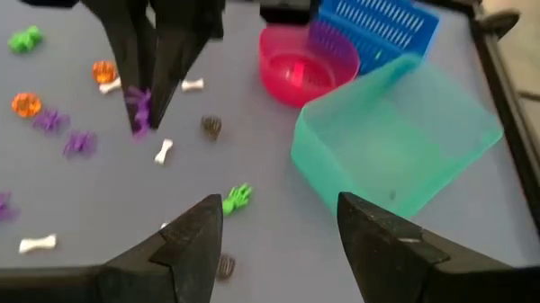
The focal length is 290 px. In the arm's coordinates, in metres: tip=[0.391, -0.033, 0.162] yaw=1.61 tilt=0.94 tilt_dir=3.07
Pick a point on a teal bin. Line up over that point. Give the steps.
Teal bin: pixel (391, 135)
Where the gripper would land: (232, 286)
Gap right in the picture ~ 0.181 m
Gap up in the picture ~ 0.172 m
Picture right, in the arm's axes = (cos(yaw), sin(yaw)) = (cos(1.61), sin(1.61)) = (-0.039, 0.999)
Picture up, in the arm's axes = (-sin(yaw), cos(yaw)) = (-0.999, -0.039)
Move = gap right * picture right + gap up * picture up = 0.181 * (-0.039, 0.999) + 0.172 * (-0.999, -0.039) = (-0.179, 0.174) m
Goal = tip + move = (0.391, -0.033) + (-0.179, 0.174) = (0.212, 0.141) m
Distance to move = sqrt((-0.179)**2 + 0.174**2) = 0.250 m
Lined up before moving (within 0.02 m)? 0.250 >= 0.02, so no
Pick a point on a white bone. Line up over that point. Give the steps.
White bone: pixel (45, 243)
Where the gripper would land: (232, 286)
Gap right in the picture ~ -0.152 m
Gap up in the picture ~ 0.026 m
Picture right, in the arm's axes = (cos(yaw), sin(yaw)) = (cos(1.61), sin(1.61)) = (-0.039, 0.999)
Picture up, in the arm's axes = (-sin(yaw), cos(yaw)) = (-0.999, -0.039)
Move = gap right * picture right + gap up * picture up = -0.152 * (-0.039, 0.999) + 0.026 * (-0.999, -0.039) = (-0.020, -0.153) m
Goal = tip + move = (0.391, -0.033) + (-0.020, -0.153) = (0.371, -0.186) m
Distance to move = sqrt((-0.020)**2 + (-0.153)**2) = 0.154 m
Lined up before moving (within 0.02 m)? 0.154 >= 0.02, so no
